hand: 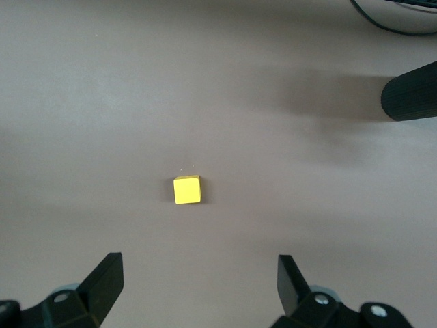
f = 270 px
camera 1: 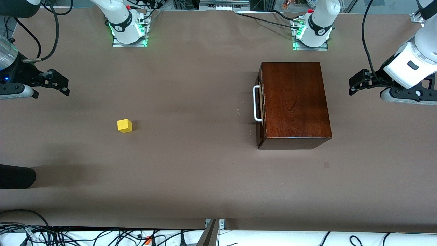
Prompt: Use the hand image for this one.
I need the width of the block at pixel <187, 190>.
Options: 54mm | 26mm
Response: 54mm

